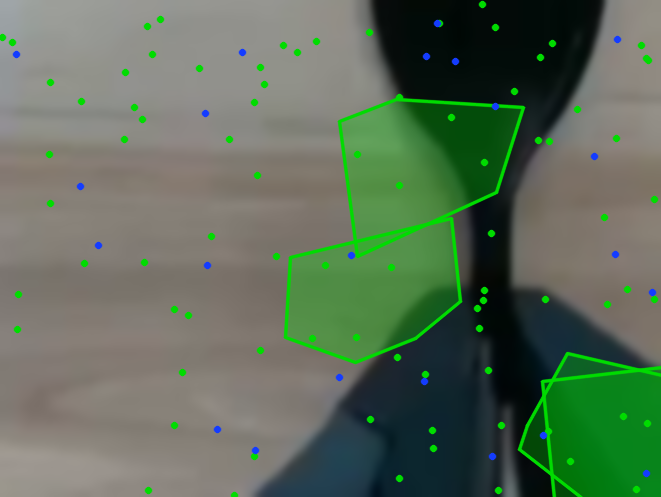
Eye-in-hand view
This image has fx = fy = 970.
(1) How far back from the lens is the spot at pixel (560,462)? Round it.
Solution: 3 in.
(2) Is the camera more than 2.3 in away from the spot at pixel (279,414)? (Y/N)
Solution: Y.
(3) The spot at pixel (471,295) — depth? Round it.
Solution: 4 in.
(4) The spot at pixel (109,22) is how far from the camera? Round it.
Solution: 4 in.
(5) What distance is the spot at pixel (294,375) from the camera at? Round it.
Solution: 4 in.
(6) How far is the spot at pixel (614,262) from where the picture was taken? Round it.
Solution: 4 in.
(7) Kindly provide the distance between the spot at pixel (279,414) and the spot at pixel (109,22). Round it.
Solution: 2 in.
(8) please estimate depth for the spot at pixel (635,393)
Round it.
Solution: 3 in.
